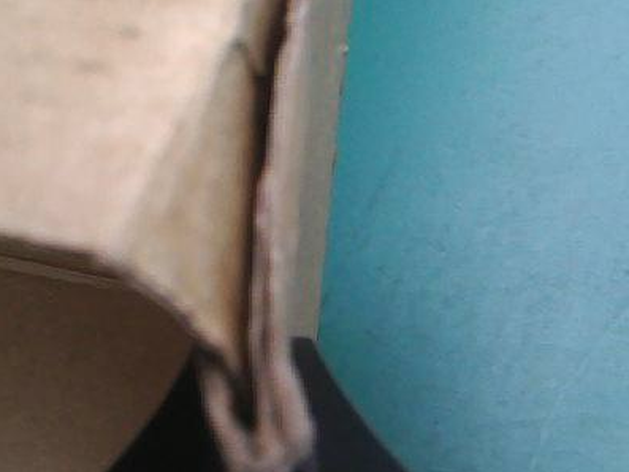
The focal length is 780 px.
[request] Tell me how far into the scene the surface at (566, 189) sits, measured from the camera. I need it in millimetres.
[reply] 254
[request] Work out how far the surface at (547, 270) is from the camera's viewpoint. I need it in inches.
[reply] 9.7
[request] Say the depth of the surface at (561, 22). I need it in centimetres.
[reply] 27.5
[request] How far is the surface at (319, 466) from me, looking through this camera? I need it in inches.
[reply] 3.4
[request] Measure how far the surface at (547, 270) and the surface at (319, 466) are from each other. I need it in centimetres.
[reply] 17.6
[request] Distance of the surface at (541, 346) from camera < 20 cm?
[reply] nope
